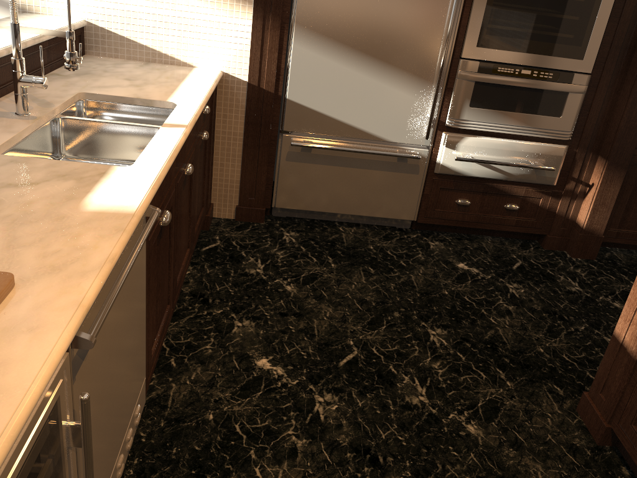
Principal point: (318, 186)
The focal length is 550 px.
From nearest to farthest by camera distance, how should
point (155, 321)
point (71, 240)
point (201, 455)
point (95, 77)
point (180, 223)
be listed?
point (71, 240) < point (201, 455) < point (155, 321) < point (180, 223) < point (95, 77)

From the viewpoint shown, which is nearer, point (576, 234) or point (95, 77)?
point (95, 77)

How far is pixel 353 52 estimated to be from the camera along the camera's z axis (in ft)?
9.91

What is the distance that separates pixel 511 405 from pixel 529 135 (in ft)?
5.32

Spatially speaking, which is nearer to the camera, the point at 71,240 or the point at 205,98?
the point at 71,240

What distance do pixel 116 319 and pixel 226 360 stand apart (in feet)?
3.09

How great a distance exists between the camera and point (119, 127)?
2128mm

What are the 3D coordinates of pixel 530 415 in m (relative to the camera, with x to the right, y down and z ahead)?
(0.84, 0.91, 2.18)

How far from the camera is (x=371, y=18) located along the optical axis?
295cm

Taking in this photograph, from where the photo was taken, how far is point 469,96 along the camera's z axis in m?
3.12

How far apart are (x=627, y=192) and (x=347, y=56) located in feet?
6.42

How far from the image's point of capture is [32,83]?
1911mm

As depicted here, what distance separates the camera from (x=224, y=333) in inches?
94.6

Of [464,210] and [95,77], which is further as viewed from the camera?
[464,210]

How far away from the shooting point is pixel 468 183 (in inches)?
132

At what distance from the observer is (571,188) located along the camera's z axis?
134 inches

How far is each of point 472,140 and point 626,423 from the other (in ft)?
5.58

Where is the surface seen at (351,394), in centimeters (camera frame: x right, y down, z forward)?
(13, 82, 216)

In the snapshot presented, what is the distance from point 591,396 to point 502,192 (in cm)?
146

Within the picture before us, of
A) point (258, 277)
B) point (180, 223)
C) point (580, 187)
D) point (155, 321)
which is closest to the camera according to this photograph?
point (155, 321)

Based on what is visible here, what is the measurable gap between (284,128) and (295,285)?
36.2 inches

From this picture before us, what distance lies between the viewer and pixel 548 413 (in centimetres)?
221

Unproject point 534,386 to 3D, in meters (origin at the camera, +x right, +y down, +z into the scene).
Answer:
(0.92, 0.85, 2.34)
